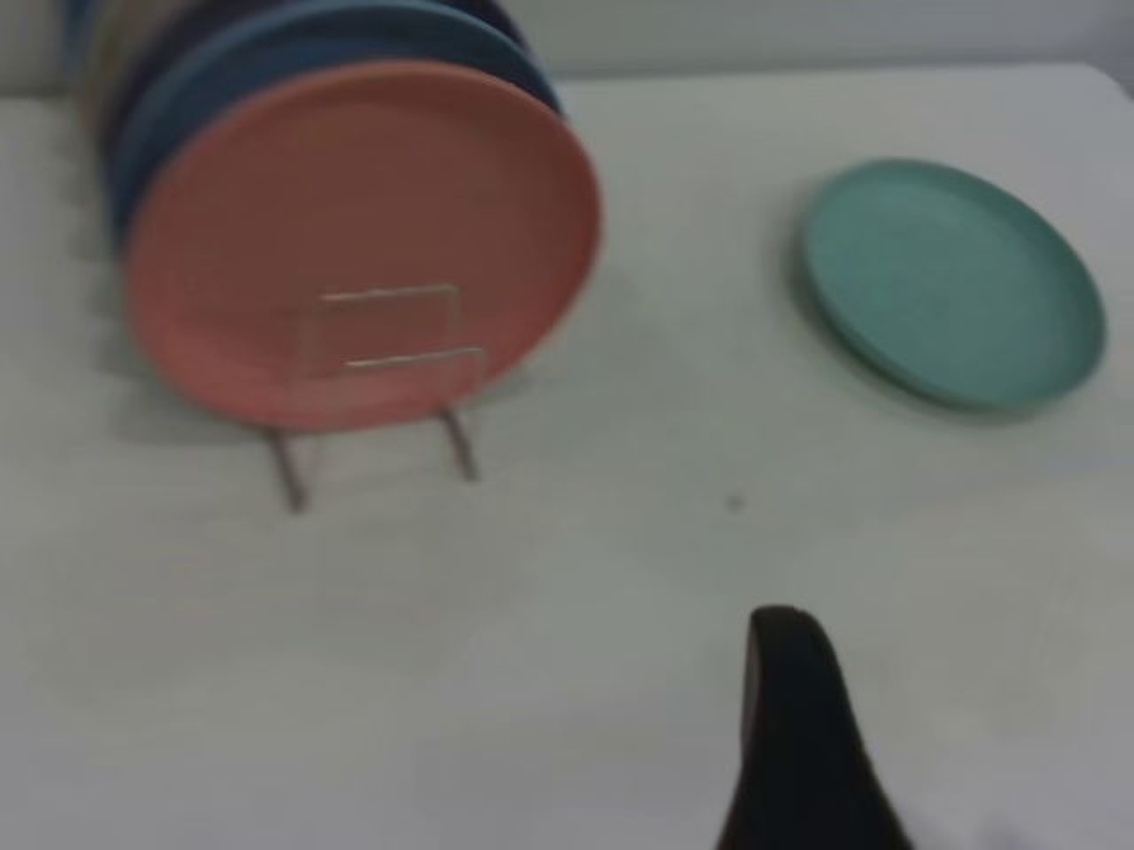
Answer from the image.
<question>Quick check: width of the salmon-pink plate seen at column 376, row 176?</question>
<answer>Approximately 19.3 cm</answer>
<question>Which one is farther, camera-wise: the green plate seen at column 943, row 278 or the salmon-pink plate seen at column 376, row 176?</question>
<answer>The green plate</answer>
